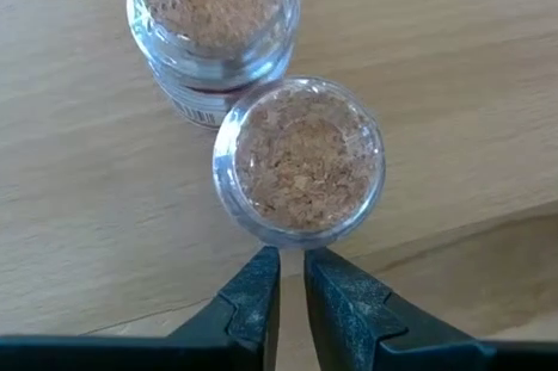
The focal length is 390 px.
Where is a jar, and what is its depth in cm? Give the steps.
Position in the image: (298, 165)
Endpoints: (299, 78), (299, 247)
Size in pixels = 247 − 78 = 169 px
True size ≈ 3.9 cm
Depth = focal length × true size ÷ size in pixels = 390 × 3.9 ÷ 169 = 9.0 cm
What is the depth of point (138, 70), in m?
0.139
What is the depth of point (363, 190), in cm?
8.9
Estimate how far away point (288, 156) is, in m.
0.089
